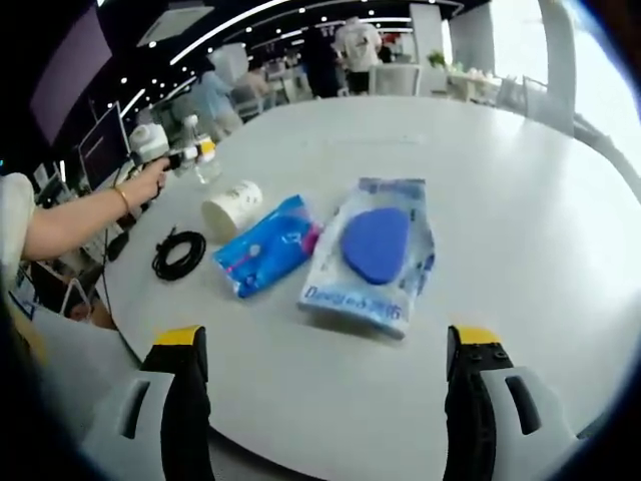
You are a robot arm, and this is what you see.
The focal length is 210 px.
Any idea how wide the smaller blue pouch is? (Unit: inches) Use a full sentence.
A gripper closing on the smaller blue pouch needs an opening of about 2.7 in.
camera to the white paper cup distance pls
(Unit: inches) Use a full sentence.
The white paper cup has a depth from the camera of 10.8 in.
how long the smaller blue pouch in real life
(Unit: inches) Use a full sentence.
The longest measurement of the smaller blue pouch is around 4.7 in.
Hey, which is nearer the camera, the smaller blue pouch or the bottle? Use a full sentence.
Measured from the camera, the closer of the smaller blue pouch and the bottle is the smaller blue pouch.
